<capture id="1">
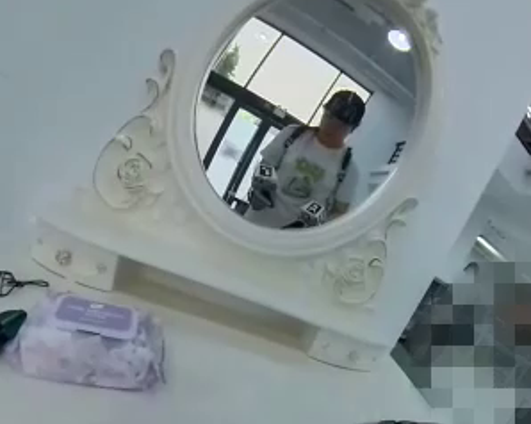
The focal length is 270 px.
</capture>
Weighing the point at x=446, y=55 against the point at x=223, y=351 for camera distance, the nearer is the point at x=223, y=351.
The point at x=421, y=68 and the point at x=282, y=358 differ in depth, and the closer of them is the point at x=282, y=358.
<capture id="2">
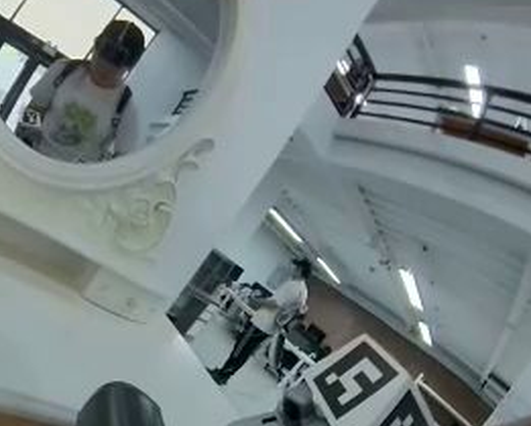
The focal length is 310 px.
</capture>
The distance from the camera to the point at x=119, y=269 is 503 mm.
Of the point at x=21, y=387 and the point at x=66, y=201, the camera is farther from the point at x=66, y=201.
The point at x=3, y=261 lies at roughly 373 mm from the camera.
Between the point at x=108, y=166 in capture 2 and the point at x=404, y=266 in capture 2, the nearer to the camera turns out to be the point at x=108, y=166 in capture 2.
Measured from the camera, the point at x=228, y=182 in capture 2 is 792 mm away.
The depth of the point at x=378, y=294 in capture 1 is 611 mm.
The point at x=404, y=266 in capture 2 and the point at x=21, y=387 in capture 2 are 5081 mm apart.
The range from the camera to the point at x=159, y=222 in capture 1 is 580 mm.
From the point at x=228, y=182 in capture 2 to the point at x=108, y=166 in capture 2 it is 311 mm.
